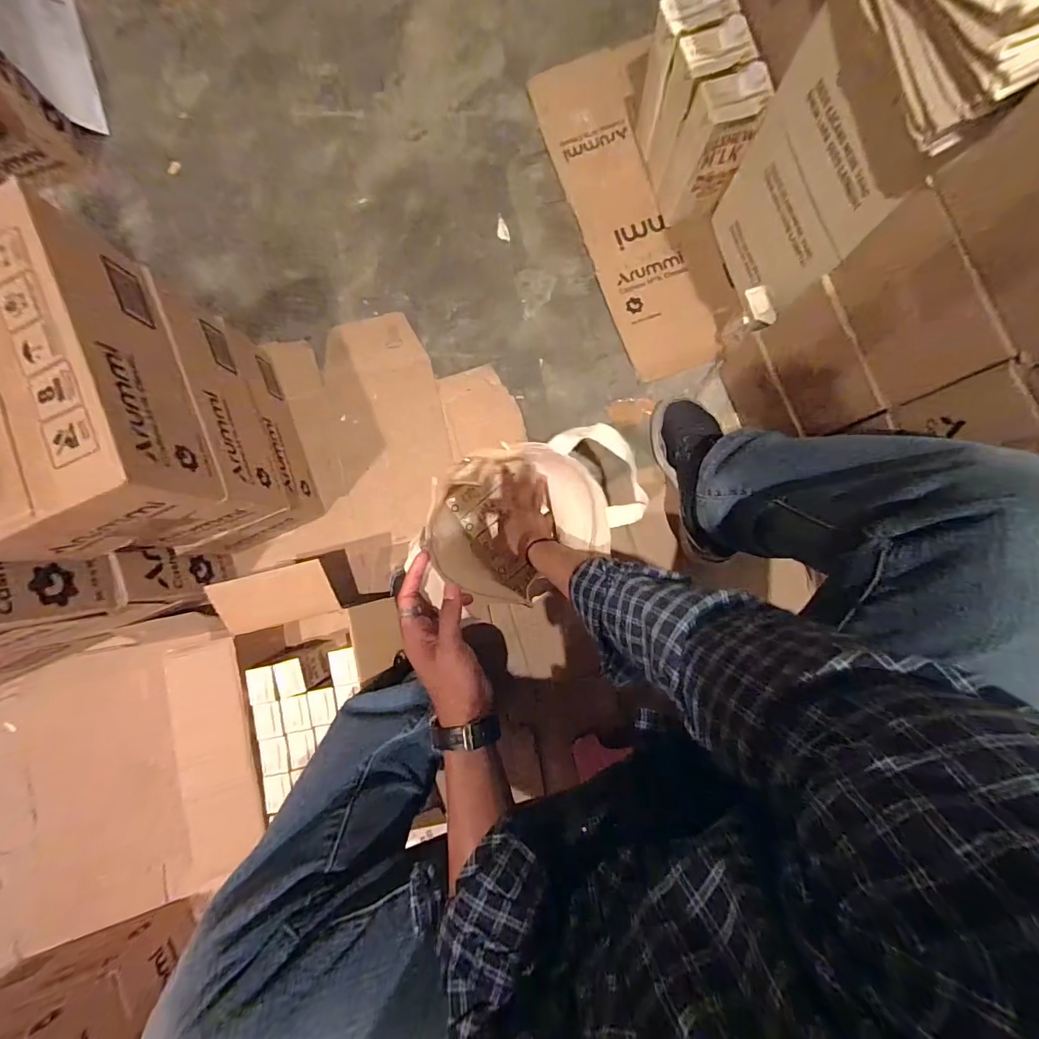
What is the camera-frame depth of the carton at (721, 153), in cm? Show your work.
Edge pixels: (750, 64), (674, 225)
Physical size across the view ≈ 26.7 cm
Apparent size = √((750 - 674)² + (225 - 64)²) = 178 px
Focal length ≈ 450 px
Distance = focal length · physical size / apparent size = 450 · 26.7 / 178 = 67.5 cm
